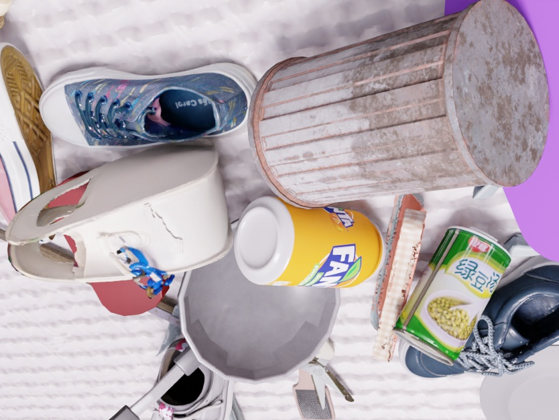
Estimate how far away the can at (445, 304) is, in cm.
59.0
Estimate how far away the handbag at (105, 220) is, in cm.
57.4
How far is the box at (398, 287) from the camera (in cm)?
63.1
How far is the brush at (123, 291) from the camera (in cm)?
70.6
